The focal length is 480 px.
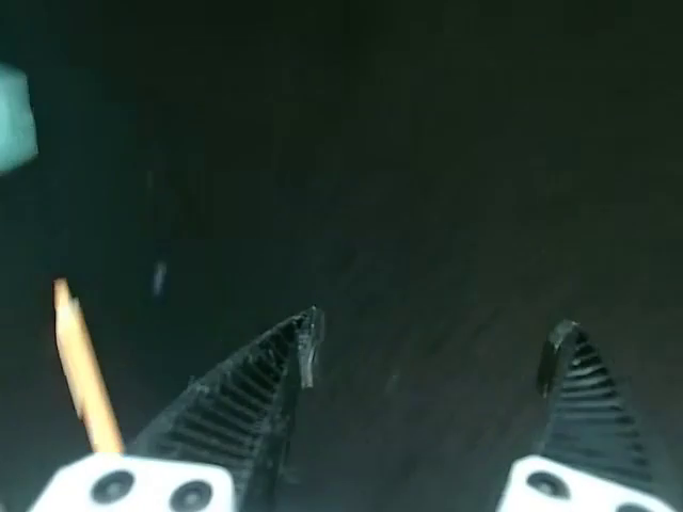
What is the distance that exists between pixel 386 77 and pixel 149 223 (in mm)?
139

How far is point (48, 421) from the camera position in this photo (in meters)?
0.269

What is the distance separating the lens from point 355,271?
9.83 inches

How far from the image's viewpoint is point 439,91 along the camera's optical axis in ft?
0.778

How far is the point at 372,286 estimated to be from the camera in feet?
0.823

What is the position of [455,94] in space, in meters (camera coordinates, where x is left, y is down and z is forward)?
(-0.058, -0.076, 0.237)

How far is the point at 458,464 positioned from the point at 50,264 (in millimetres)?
241

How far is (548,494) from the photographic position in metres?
0.074

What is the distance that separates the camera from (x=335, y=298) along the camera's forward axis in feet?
0.827

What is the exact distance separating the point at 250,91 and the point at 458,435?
21.0cm

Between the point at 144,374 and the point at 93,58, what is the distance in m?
0.164

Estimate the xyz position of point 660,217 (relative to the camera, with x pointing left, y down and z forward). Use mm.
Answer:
(-163, -17, 245)

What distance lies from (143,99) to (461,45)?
0.518 ft

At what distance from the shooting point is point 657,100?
0.764 feet

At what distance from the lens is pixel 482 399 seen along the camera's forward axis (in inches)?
10.18

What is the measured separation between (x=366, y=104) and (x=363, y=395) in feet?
0.497

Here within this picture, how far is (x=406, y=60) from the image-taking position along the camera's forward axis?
235 millimetres

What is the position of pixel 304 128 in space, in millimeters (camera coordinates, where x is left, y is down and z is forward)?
(16, -60, 239)
